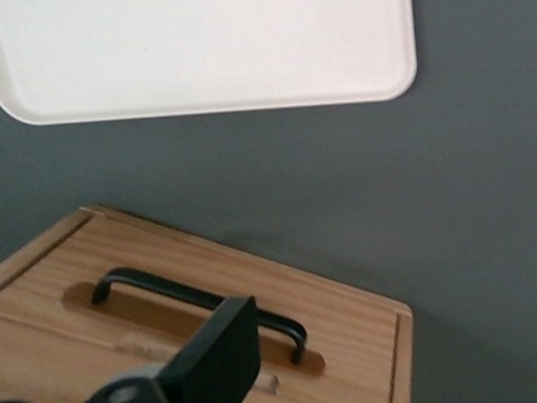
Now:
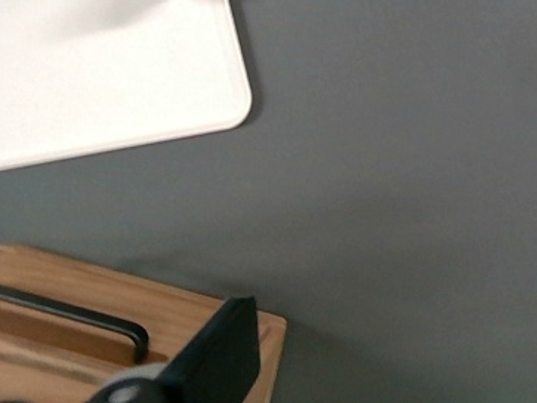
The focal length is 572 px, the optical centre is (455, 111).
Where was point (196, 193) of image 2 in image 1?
[328, 167]
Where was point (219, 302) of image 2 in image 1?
[340, 286]
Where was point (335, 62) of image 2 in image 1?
[512, 38]
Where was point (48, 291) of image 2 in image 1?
[163, 269]
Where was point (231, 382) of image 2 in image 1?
on the gripper
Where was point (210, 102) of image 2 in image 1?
[362, 69]
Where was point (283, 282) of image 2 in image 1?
[411, 268]
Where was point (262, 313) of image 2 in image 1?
[384, 299]
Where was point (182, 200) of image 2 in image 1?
[311, 173]
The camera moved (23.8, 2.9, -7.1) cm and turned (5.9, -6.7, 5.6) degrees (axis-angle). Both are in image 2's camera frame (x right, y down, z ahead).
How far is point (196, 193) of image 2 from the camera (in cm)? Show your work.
In image 1: (328, 167)
Lens distortion: small
Without the rotation = (328, 167) rotated by (-5.9, 6.7, -5.6) degrees = (404, 235)
Parallax in x = 404 - 196 = 208 px
Pixels from centre = 404 - 455 = -51 px
Depth = (focal length × move right - pixels from centre × move ahead) / parallax = (572 × 23.8 - (-51) × (-7.1)) / 208 = (13613.6 - 362.1) / 208 = 13251.5 / 208 = 63.7 cm
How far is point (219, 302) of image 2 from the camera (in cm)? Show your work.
In image 1: (340, 286)
Lens distortion: small
Without the rotation = (340, 286) rotated by (-5.9, 6.7, -5.6) degrees = (426, 357)
Parallax in x = 426 - 219 = 207 px
Pixels from centre = 426 - 455 = -29 px
Depth = (focal length × move right - pixels from centre × move ahead) / parallax = (572 × 23.8 - (-29) × (-7.1)) / 207 = (13613.6 - 205.9) / 207 = 13407.7 / 207 = 64.8 cm
